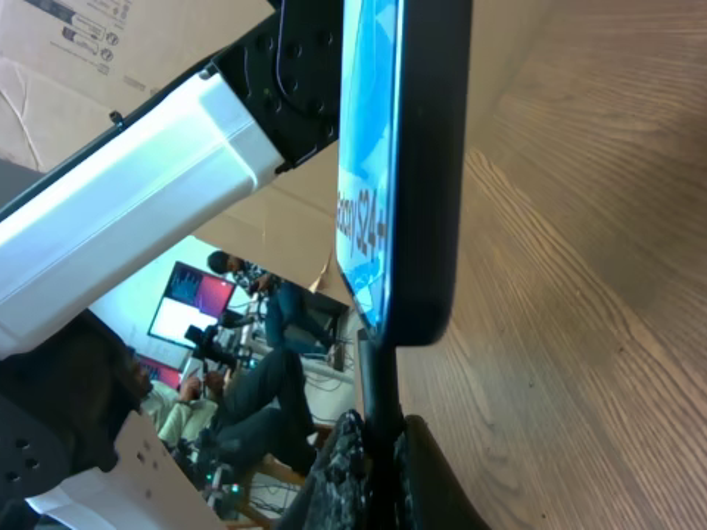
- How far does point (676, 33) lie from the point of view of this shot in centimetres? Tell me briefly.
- 41.0 cm from the camera.
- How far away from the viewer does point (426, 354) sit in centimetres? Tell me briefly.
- It's roughly 61.6 cm from the lens.
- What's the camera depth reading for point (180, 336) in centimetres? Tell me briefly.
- 316.4 cm from the camera.
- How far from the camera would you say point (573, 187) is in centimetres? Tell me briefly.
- Somewhere near 46.2 cm.
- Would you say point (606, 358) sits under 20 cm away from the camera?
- No.
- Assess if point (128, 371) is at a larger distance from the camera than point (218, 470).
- No.
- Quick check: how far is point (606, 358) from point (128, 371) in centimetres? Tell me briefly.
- About 33.5 cm.
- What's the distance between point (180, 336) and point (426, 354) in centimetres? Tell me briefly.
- It comes to 283.5 cm.
